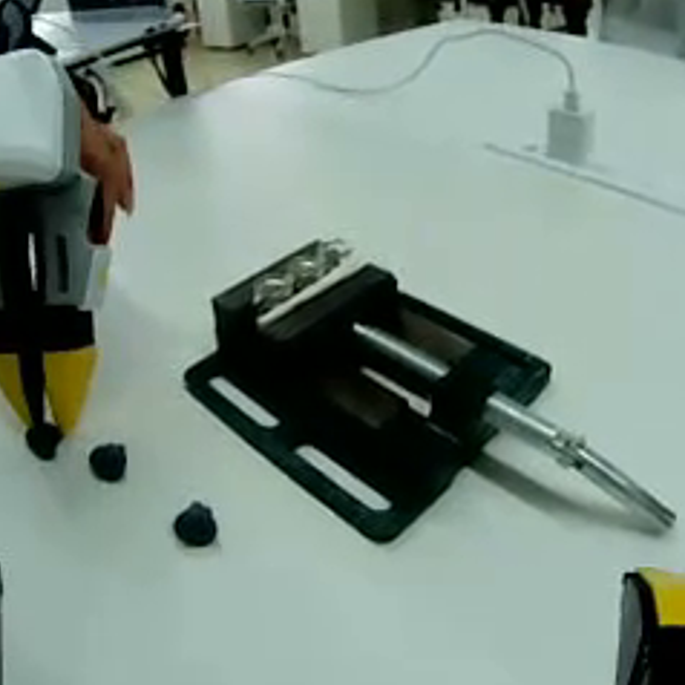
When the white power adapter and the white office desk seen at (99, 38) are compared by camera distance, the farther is the white office desk.
